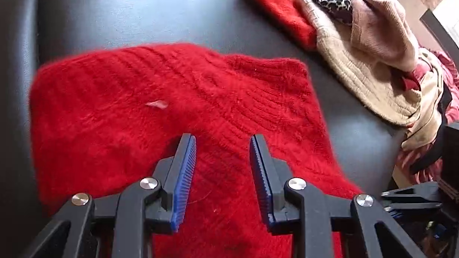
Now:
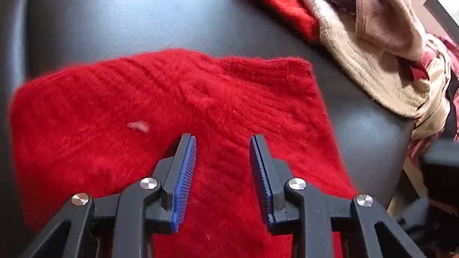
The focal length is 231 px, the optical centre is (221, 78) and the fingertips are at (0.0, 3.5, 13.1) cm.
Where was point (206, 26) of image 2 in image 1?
[206, 28]
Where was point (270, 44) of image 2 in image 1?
[269, 48]
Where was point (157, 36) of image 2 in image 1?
[159, 36]
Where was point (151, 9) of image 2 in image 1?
[154, 11]
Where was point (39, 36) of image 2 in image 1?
[49, 30]
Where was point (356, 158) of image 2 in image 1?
[349, 160]
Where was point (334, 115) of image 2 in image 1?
[328, 118]
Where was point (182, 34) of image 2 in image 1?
[183, 36]
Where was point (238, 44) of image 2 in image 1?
[238, 46]
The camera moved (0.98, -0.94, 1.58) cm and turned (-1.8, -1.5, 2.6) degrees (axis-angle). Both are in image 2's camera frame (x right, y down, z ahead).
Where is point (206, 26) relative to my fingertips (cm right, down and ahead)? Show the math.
In image 1: (206, 28)
Lens distortion: small
With the camera's turn undone = (206, 28) rotated by (1.8, 1.5, -2.6) degrees = (210, 21)
Parallax in y = 21 - 26 = -5 px, too small to triangulate
Depth: about 32.6 cm
Right of the camera: about -2.2 cm
Down from the camera: about -7.5 cm
From the fingertips = (right, down, depth) - fingertips = (-2.2, -7.5, 32.6) - (0.0, 3.5, 13.1) = (-2.2, -11.0, 19.5) cm
Between the fingers? no
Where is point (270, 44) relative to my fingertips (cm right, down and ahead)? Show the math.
In image 1: (269, 48)
Lens distortion: small
With the camera's turn undone = (269, 48) rotated by (1.8, 1.5, -2.6) degrees = (274, 38)
Parallax in y = 38 - 44 = -6 px, too small to triangulate
Depth: about 35.1 cm
Right of the camera: about 7.6 cm
Down from the camera: about -5.2 cm
From the fingertips = (right, down, depth) - fingertips = (7.6, -5.2, 35.1) - (0.0, 3.5, 13.1) = (7.6, -8.7, 22.0) cm
Between the fingers? no
